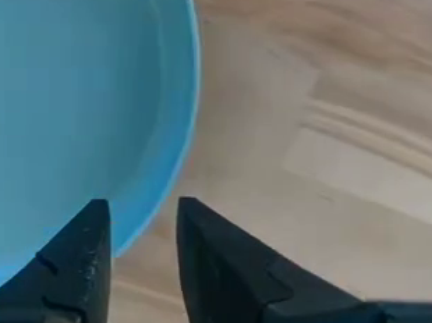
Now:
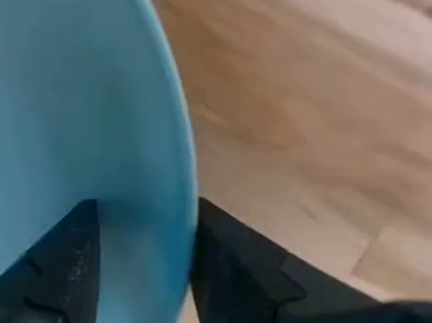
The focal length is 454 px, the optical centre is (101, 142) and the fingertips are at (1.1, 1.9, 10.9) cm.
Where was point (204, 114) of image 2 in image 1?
[202, 0]
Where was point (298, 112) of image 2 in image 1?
out of view
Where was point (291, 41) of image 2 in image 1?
out of view
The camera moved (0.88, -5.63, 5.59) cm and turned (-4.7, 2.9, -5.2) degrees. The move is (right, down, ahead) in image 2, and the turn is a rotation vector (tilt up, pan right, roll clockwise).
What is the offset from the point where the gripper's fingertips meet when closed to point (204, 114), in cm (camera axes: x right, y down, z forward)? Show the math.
In image 1: (202, 0)
Lens distortion: small
Without the rotation = (202, 0) rotated by (4.7, -2.9, 5.2) degrees = (195, -31)
Parallax in y = -31 - 114 = -145 px
Pixels from centre = -31 - 142 = -173 px
Depth = (focal length * move down - pixels from centre * move ahead) / parallax = (454 * (-5.63) - (-173) * 5.59) / (-145) = (-2556.02 - (-967.07)) / (-145) = -1588.95 / (-145) = 11.0 cm
Right of the camera = (x - centre x) * depth / focal length = (204 - 101) * 11.0 / 454 = 2.5 cm
Down from the camera = (y - centre y) * depth / focal length = (114 - 142) * 11.0 / 454 = -0.7 cm
Offset = (right, down, depth) - fingertips = (2.5, -0.7, 11.0) - (1.1, 1.9, 10.9) = (1.4, -2.6, 0.1) cm
Between the fingers? no
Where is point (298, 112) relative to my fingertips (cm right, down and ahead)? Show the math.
In image 1: out of view, so can't triangulate
Estimated depth ~ 10.4 cm
Right of the camera = (x - centre x) * depth / focal length = (298 - 101) * 10.4 / 454 = 4.5 cm
Down from the camera = (y - centre y) * depth / focal length = (112 - 142) * 10.4 / 454 = -0.7 cm
Offset = (right, down, depth) - fingertips = (4.5, -0.7, 10.4) - (1.1, 1.9, 10.9) = (3.4, -2.6, -0.5) cm
Between the fingers? no
